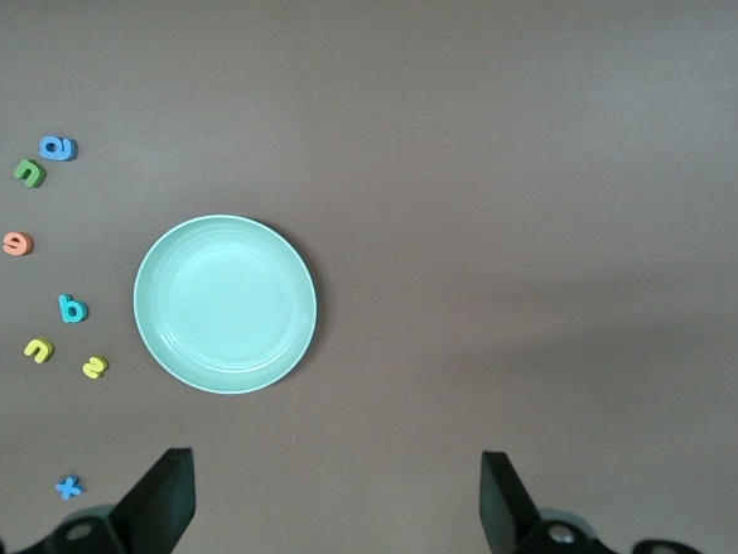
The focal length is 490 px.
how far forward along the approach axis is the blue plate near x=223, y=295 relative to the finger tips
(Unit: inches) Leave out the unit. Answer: 15.2
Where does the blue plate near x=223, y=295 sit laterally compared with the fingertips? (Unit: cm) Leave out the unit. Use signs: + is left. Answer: 15.4
